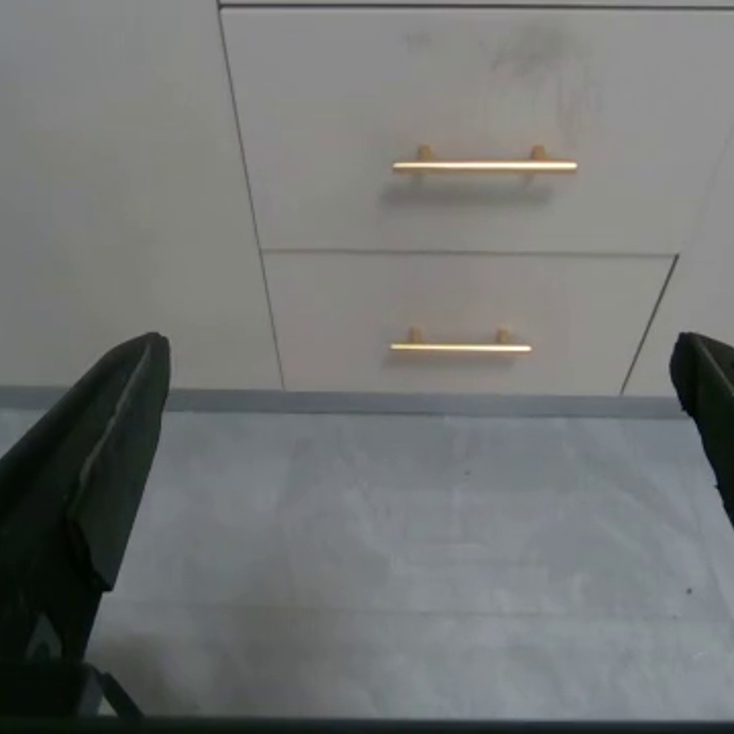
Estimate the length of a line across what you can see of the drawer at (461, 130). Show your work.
True size ≈ 40.3 cm
Endpoints: (242, 128), (727, 133)
Size in pixels = sqrt((727 - 242)^2 + (133 - 128)^2) = 485 px
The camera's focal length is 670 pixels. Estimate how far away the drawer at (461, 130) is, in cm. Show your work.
Distance from the camera = focal length * true size / size in pixels = 670 * 40.3 / 485 = 55.7 cm
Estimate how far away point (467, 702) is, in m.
0.634
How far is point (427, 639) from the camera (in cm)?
67.1
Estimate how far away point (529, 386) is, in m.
0.832
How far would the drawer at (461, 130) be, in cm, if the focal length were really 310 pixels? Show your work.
Distance from the camera = focal length * true size / size in pixels = 310 * 40.3 / 485 = 25.8 cm
